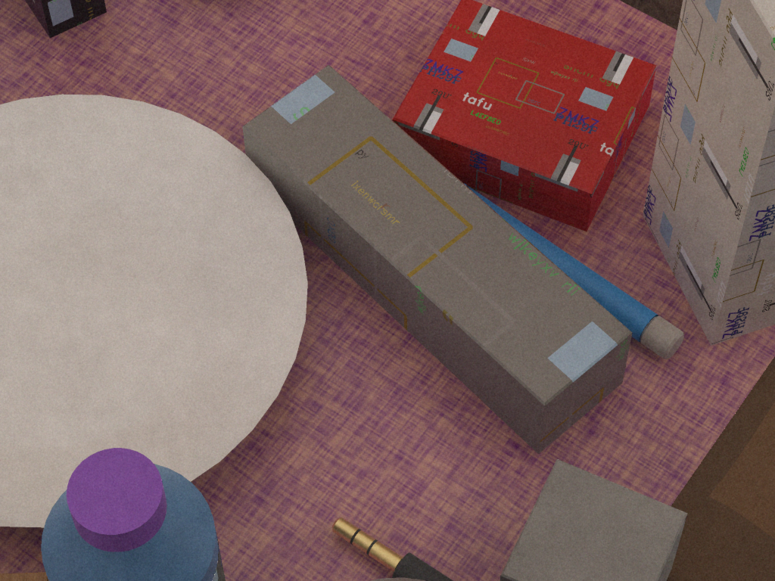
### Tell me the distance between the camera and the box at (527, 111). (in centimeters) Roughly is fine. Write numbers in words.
Eighty-one centimetres.

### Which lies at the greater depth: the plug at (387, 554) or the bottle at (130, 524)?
The plug.

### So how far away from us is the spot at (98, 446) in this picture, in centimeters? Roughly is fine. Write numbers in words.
Seventy-six centimetres.

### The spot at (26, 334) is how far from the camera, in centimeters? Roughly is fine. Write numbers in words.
Seventy-eight centimetres.

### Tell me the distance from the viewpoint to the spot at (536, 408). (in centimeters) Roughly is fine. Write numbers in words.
Seventy-three centimetres.

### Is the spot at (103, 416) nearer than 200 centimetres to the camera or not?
Yes.

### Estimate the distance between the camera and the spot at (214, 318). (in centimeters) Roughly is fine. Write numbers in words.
Seventy-eight centimetres.

